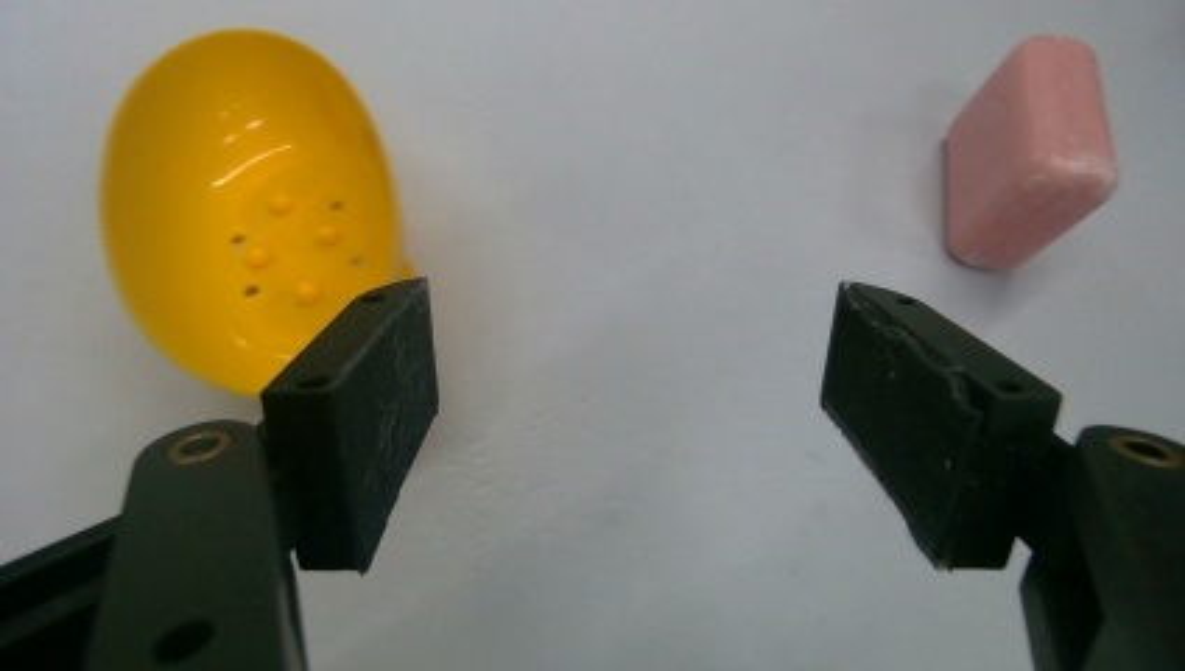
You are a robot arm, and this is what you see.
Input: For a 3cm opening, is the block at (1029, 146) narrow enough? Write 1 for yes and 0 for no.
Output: 0
